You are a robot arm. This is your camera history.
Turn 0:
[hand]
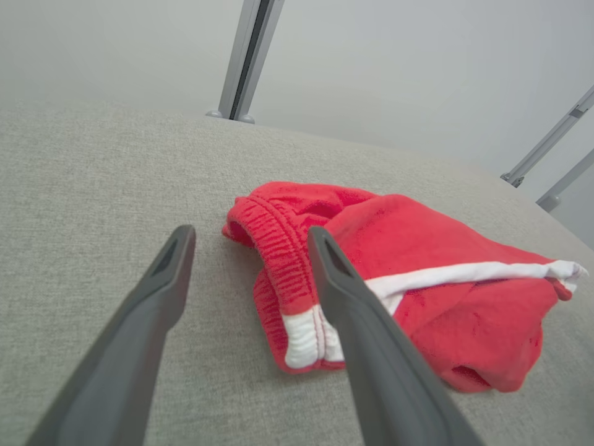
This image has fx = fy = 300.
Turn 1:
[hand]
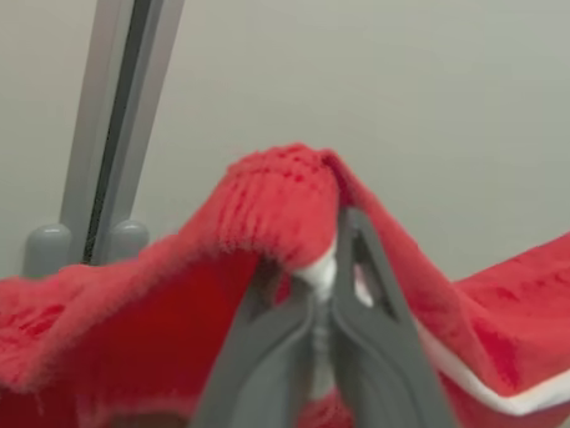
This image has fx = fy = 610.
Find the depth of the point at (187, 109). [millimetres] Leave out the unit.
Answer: 586
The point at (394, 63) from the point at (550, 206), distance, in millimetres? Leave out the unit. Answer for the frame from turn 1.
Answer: 457
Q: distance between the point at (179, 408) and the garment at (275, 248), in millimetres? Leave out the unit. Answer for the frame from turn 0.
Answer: 81
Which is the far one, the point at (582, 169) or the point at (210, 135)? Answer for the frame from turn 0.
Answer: point at (582, 169)
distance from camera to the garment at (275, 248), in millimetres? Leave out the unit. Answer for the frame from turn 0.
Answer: 127
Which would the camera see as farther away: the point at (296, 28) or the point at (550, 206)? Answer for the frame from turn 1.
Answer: point at (550, 206)
